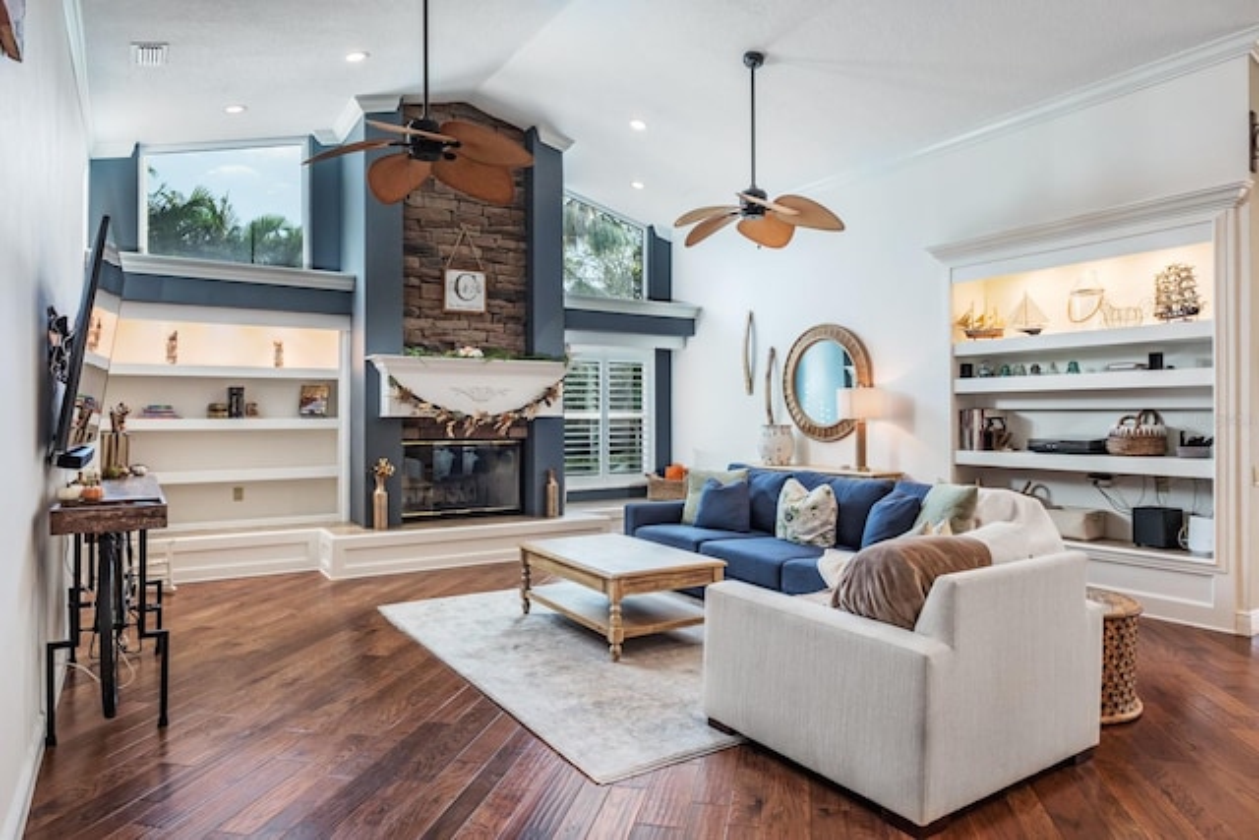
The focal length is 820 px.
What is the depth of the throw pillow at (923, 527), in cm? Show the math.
Edges: (900, 536), (951, 535)
Actual span ≈ 23.4 cm
Apparent span = √((951 - 900)² + (536 - 535)²) = 51 px
Depth = focal length · actual span / apparent span = 820 · 23.4 / 51 = 376.2 cm
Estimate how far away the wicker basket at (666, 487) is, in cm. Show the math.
Edges: (646, 487), (685, 487)
Actual span ≈ 39.6 cm
Apparent span = 685 - 646 = 39 px
Depth = focal length · actual span / apparent span = 820 · 39.6 / 39 = 832.6 cm
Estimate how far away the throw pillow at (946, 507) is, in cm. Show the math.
Edges: (920, 509), (976, 508)
Actual span ≈ 29.8 cm
Apparent span = √((976 - 920)² + (509 - 508)²) = 56 px
Depth = focal length · actual span / apparent span = 820 · 29.8 / 56 = 436.4 cm
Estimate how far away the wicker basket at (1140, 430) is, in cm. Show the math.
Edges: (1105, 438), (1167, 438)
Actual span ≈ 38.2 cm
Apparent span = 1167 - 1105 = 62 px
Depth = focal length · actual span / apparent span = 820 · 38.2 / 62 = 505.2 cm
